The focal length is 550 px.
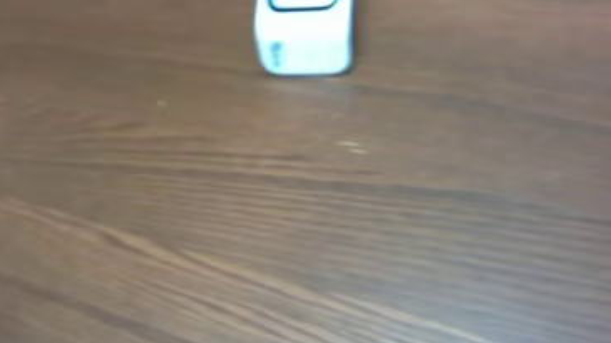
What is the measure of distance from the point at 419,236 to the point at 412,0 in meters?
0.287

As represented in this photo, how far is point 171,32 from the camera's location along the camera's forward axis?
25.23 inches

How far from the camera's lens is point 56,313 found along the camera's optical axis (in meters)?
0.451

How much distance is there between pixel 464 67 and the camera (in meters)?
0.545

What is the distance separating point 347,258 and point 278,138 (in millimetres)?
145

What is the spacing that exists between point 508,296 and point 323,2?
1.011 feet

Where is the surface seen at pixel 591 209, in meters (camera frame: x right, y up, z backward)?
(0.224, -0.031, -0.443)

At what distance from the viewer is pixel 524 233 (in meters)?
0.439

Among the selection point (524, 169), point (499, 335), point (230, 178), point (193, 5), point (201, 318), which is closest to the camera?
point (499, 335)

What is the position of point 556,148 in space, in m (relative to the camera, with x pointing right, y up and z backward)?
(0.212, 0.019, -0.480)

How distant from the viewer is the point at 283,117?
0.541 meters

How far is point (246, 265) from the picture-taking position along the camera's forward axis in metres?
0.455

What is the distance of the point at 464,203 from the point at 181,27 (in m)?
0.387

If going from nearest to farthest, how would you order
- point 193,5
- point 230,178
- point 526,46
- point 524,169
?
point 524,169
point 230,178
point 526,46
point 193,5

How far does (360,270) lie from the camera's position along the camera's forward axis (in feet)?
1.440

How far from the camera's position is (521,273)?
42.1 centimetres

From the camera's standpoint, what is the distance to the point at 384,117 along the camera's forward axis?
0.523 metres

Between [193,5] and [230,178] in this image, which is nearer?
[230,178]

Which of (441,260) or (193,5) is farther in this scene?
(193,5)

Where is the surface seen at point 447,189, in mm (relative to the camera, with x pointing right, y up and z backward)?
(119, -16, -471)

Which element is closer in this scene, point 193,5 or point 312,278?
point 312,278

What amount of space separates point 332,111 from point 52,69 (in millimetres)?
351

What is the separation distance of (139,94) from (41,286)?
0.761 feet
